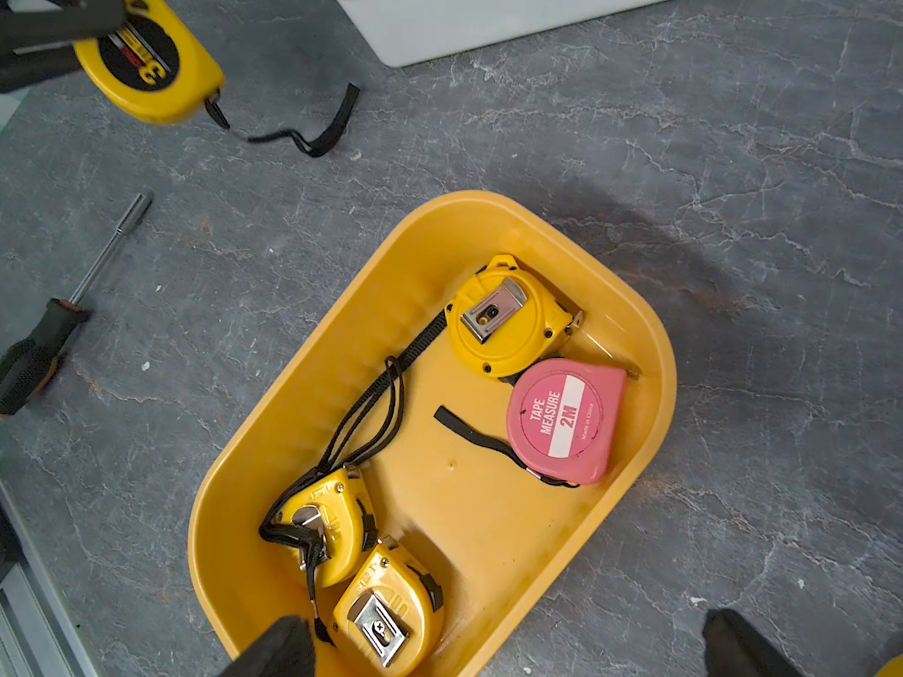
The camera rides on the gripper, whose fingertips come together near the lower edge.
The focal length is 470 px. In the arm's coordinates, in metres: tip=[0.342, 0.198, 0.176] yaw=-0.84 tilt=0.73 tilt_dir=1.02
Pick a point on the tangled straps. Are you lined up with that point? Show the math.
Tangled straps: pixel (365, 415)
Spot straight below the gripper: (583, 560)
Error right in the picture ≈ -0.133 m
Error up in the picture ≈ 0.078 m
Picture right, in the arm's axes = (cos(yaw), sin(yaw)) = (cos(-0.84), sin(-0.84)) = (0.667, -0.745)
Picture up, in the arm's axes = (-sin(yaw), cos(yaw)) = (0.745, 0.667)
Move = error right × picture right + error up × picture up = -0.133 × (0.667, -0.745) + 0.078 × (0.745, 0.667) = (-0.031, 0.151) m
New position = tip + move = (0.342, 0.198) + (-0.031, 0.151) = (0.311, 0.349) m
Length of the move = √((-0.031)² + 0.151²) = 0.154 m
Lined up (within 0.02 m)? 0.154 ≥ 0.02, so no
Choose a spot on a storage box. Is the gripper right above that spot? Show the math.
Storage box: pixel (655, 357)
Spot straight below the gripper: (583, 560)
Error right in the picture ≈ 0.039 m
Error up in the picture ≈ 0.084 m
Picture right, in the arm's axes = (cos(yaw), sin(yaw)) = (cos(-0.84), sin(-0.84)) = (0.667, -0.745)
Picture up, in the arm's axes = (-sin(yaw), cos(yaw)) = (0.745, 0.667)
Move = error right × picture right + error up × picture up = 0.039 × (0.667, -0.745) + 0.084 × (0.745, 0.667) = (0.089, 0.027) m
New position = tip + move = (0.342, 0.198) + (0.089, 0.027) = (0.431, 0.225) m
Length of the move = √(0.089² + 0.027²) = 0.093 m
Lined up (within 0.02 m)? 0.093 ≥ 0.02, so no
